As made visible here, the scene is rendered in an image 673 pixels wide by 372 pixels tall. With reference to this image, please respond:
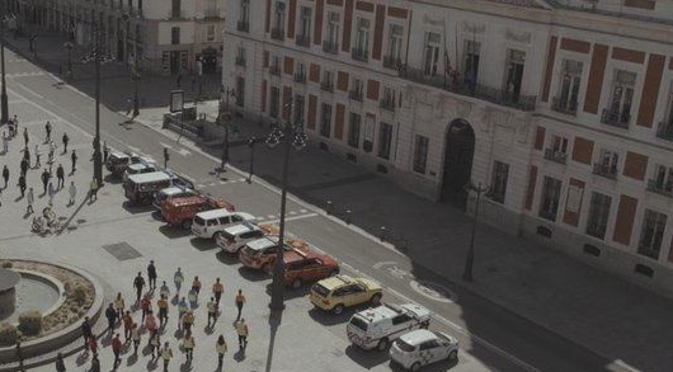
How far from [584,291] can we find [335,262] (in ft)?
41.5

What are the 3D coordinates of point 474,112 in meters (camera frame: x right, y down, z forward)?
(8.19, -4.39, 49.69)

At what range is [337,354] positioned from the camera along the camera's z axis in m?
33.9

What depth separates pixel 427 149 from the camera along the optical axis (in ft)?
176

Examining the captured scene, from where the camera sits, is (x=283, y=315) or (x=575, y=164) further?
(x=575, y=164)

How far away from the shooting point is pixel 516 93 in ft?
159

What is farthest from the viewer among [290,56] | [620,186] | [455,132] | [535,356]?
[290,56]

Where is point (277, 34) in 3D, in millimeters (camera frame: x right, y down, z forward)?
(-4636, -11854, 64539)

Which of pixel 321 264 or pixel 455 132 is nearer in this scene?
pixel 321 264

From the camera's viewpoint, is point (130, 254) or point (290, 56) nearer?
point (130, 254)

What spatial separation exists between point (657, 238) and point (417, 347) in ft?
55.2

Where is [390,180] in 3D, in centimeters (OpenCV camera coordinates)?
(369, -35, 5701)

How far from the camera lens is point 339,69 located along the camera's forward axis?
196 feet

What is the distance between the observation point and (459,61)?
50636 millimetres

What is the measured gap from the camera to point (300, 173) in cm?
5769

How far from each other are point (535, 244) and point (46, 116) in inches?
1595

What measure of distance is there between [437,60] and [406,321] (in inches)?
872

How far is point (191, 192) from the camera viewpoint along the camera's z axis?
157 feet

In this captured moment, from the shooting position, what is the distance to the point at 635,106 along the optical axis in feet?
140

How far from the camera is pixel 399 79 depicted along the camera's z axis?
53.7 meters

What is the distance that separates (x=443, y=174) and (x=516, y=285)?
12182 mm

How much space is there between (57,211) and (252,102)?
2516 centimetres

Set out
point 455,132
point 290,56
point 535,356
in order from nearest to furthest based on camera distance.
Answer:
point 535,356 → point 455,132 → point 290,56
